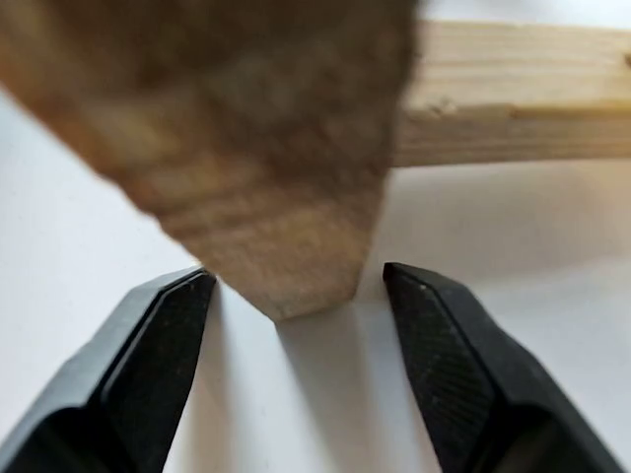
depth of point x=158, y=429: 3 inches.
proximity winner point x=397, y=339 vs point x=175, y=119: Point x=175, y=119.
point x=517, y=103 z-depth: 3 inches.
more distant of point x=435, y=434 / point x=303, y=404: Point x=303, y=404.
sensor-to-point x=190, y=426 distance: 3 inches.
